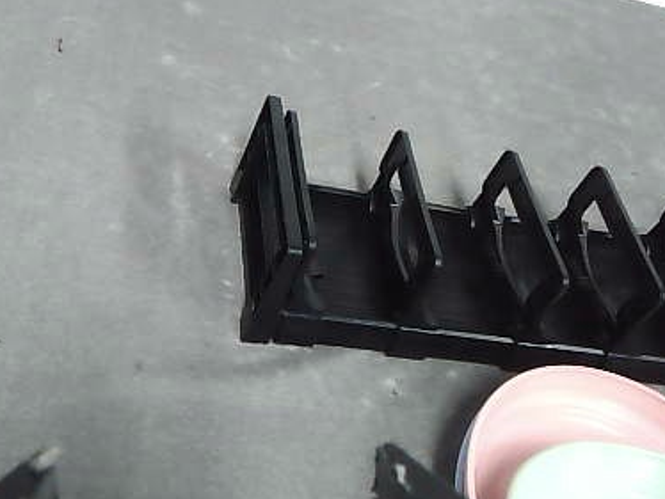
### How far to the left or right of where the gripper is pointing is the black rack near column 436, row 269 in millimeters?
right by 114 millimetres

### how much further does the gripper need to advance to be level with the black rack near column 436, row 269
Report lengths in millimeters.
~296 millimetres

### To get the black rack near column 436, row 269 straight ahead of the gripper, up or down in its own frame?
down

